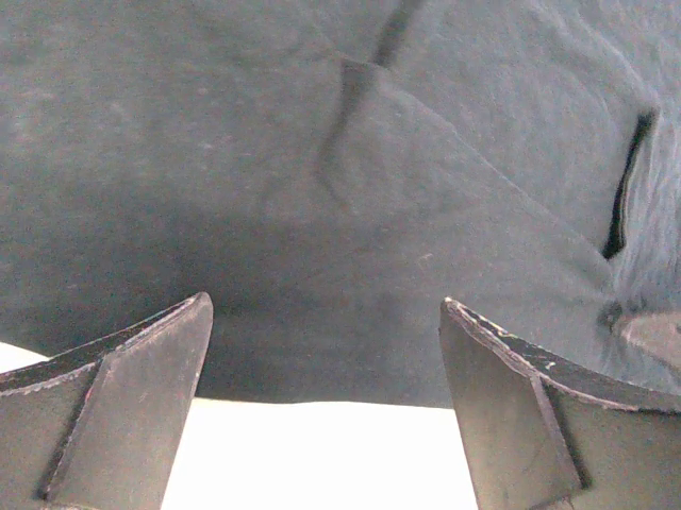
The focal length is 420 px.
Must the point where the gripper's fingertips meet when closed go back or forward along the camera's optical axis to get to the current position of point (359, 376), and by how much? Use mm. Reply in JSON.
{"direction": "forward", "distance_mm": 44}

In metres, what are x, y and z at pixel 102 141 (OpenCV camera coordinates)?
(-0.075, -0.037, 0.131)

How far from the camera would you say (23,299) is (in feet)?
0.41

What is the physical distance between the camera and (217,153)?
15.0 centimetres

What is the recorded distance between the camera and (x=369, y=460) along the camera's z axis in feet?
0.67

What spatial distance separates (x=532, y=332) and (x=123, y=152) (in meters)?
0.23

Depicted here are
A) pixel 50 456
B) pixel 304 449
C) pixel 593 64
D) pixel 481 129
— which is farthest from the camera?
pixel 593 64

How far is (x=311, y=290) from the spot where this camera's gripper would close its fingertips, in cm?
2.7

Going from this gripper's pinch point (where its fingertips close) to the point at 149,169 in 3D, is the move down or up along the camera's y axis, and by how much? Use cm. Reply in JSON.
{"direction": "up", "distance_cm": 4.7}

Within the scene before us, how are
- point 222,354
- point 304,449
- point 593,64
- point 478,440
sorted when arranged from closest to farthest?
1. point 478,440
2. point 222,354
3. point 304,449
4. point 593,64

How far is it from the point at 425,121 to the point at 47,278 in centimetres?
16.4

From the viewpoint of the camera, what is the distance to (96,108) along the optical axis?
0.13 m

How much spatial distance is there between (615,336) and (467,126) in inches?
8.13

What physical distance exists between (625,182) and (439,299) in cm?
18.2

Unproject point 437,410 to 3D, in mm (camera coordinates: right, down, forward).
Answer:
(53, 82, 221)

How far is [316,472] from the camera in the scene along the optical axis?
0.19 metres

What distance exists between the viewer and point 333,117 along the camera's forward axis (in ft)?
0.56

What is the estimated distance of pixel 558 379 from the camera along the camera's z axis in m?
0.08

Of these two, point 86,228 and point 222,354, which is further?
point 222,354

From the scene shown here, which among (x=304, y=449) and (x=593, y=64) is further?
(x=593, y=64)

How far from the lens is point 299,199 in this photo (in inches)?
6.62

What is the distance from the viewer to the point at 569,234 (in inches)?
10.03

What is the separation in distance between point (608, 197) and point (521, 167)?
0.09 m

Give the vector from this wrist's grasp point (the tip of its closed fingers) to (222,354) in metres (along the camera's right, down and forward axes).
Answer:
(-0.039, 0.020, 0.011)

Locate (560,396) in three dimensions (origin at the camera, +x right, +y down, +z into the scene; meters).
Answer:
(0.036, 0.023, 0.068)

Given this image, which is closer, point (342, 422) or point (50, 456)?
point (50, 456)

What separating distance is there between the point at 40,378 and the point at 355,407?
0.14 meters
